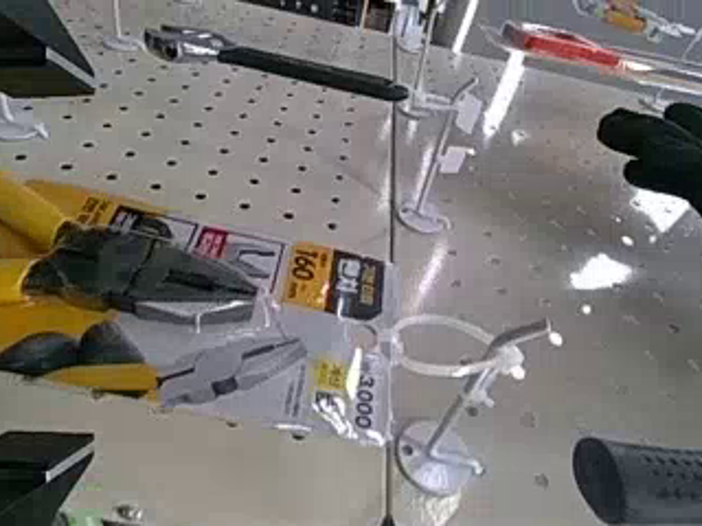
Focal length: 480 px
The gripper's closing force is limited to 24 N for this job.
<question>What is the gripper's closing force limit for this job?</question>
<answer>The closing force limit is 24 N.</answer>
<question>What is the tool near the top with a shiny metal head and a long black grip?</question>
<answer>It is a wrench.</answer>
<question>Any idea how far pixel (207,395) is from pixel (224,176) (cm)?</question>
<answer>Around 22.0 centimetres.</answer>
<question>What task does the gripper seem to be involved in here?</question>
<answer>Handling tools on a store display</answer>
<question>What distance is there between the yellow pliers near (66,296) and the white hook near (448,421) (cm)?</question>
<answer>~13.8 centimetres</answer>
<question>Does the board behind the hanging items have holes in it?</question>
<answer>Yes, the board has rows of small holes.</answer>
